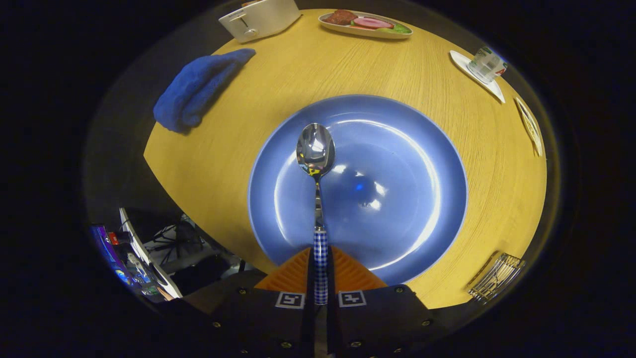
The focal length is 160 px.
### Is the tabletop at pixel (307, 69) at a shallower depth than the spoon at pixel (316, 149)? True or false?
False.

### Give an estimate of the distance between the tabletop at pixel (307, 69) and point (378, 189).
20.4 centimeters.

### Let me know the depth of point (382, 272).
14.0 centimeters.

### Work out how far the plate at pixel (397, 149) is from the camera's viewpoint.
14.4 centimeters.

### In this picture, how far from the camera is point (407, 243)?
14.1 centimeters.

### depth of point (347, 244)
15.1 centimeters.

